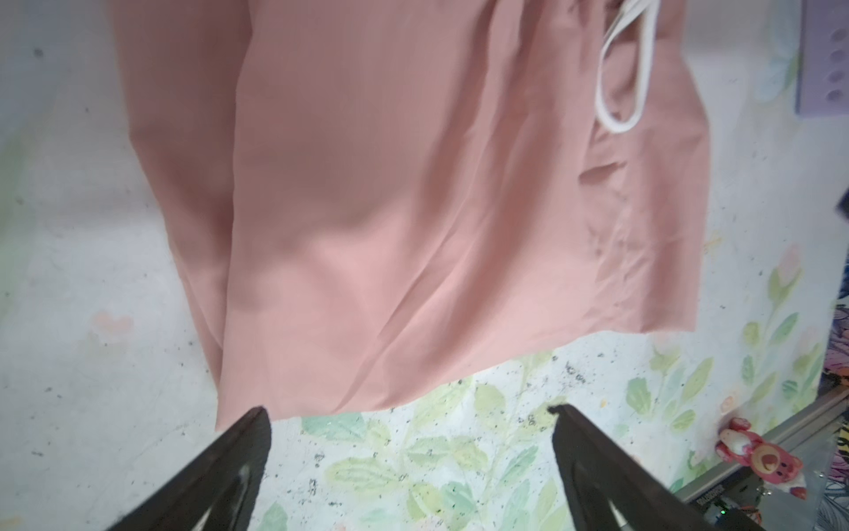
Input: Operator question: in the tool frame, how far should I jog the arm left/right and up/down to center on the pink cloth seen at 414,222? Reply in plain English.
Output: Aligning the claw with the pink cloth seen at 414,222 in the gripper's own frame takes 2 mm right and 39 mm up.
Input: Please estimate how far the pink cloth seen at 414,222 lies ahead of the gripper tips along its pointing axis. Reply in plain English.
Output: The forward distance from the fingertips along the tool axis to the pink cloth seen at 414,222 is 69 mm.
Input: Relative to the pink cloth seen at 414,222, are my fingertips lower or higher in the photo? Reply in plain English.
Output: In the photo, the fingertips appear lower than the pink cloth seen at 414,222.
